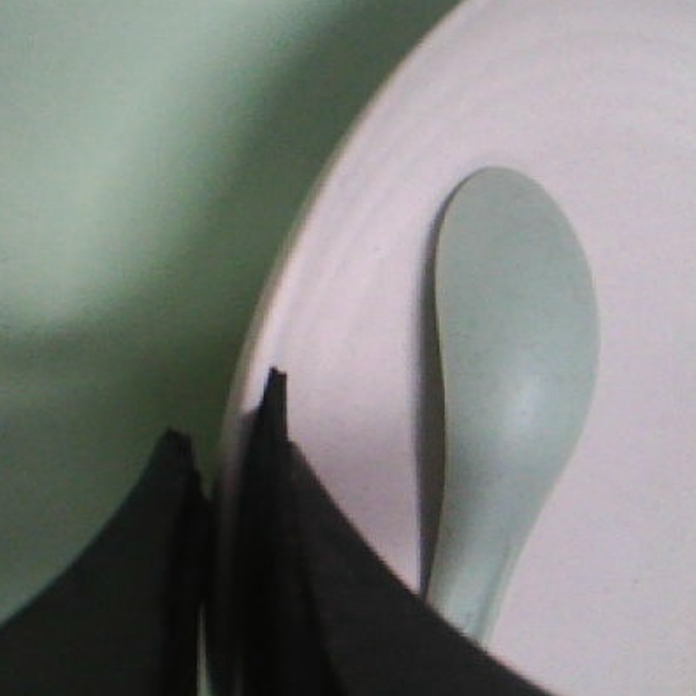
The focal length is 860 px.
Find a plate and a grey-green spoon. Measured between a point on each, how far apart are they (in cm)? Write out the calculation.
Plate: at (619, 67), depth ≈ 17.9 cm
Grey-green spoon: at (514, 290), depth ≈ 16.8 cm
Gap in the image plane ≈ 5.2 cm
Depth gap = 17.9 - 16.8 = 1.1 cm
Straight-line distance = sqrt(gap in the image plane^2 + depth gap^2) = sqrt(5.2^2 + 1.1^2) = 5.3 cm
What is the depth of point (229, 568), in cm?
11.5
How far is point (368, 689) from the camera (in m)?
0.06
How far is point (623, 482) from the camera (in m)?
0.20
